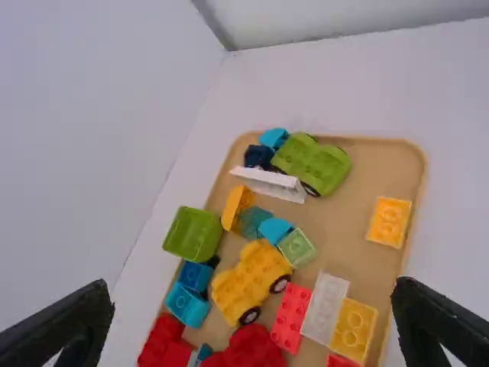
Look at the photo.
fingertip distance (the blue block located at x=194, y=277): 29.6 cm.
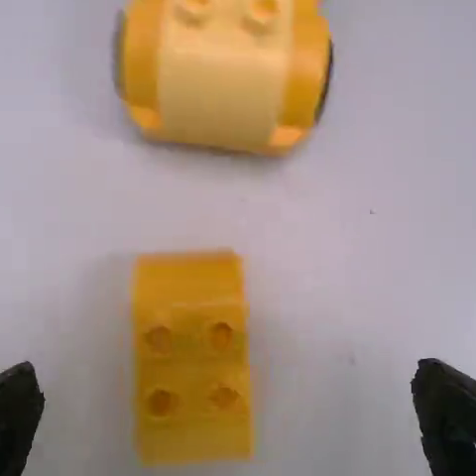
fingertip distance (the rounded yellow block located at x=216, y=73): 7.7 cm.
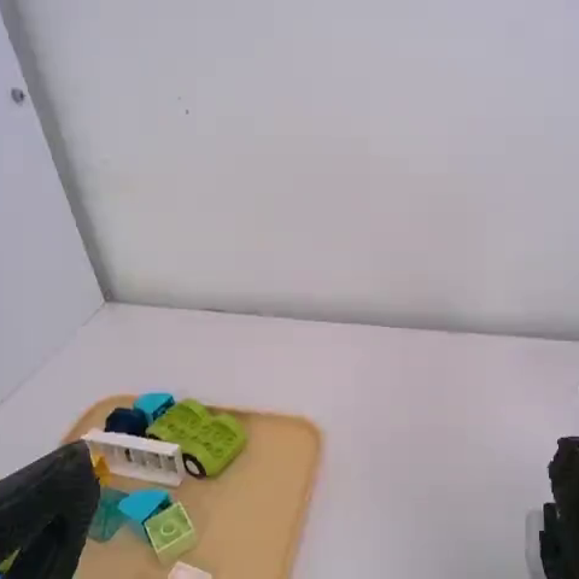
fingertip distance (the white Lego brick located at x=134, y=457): 40.9 cm.
